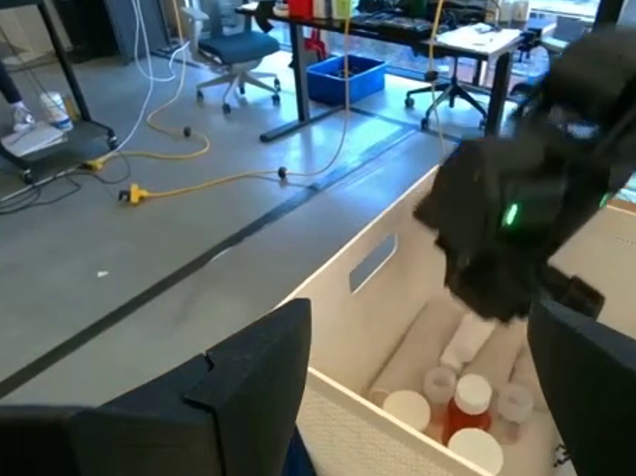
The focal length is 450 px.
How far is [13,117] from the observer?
2.875 metres

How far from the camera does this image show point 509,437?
0.439 meters

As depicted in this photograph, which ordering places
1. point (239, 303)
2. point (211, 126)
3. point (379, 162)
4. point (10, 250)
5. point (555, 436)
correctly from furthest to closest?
point (211, 126), point (379, 162), point (10, 250), point (239, 303), point (555, 436)

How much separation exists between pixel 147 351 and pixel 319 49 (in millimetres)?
2711

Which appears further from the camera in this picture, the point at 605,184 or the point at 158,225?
the point at 158,225

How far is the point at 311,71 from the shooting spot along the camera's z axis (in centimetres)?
329.2

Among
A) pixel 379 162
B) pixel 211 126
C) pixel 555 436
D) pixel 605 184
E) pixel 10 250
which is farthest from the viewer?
pixel 211 126

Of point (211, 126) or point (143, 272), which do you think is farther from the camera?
point (211, 126)

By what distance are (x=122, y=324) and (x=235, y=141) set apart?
1.540 meters

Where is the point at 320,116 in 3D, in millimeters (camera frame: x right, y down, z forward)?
(28, -857, 3209)

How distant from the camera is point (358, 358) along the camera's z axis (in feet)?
1.487

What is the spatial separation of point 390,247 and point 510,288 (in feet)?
0.489

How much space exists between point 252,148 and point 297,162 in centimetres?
34.9

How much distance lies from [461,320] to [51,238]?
2.225 meters

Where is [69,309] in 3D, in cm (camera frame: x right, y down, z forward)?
(-96.4, 27.9, 186.1)

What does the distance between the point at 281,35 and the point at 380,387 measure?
354.8cm

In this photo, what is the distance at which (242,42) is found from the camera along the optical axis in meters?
3.325

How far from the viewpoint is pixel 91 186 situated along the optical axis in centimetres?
260.9

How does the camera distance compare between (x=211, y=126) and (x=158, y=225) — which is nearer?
(x=158, y=225)

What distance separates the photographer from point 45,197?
8.310 feet

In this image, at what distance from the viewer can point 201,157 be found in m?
2.835

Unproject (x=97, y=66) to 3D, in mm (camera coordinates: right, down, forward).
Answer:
(-1930, -1517, 4194)

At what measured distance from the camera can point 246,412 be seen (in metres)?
0.072
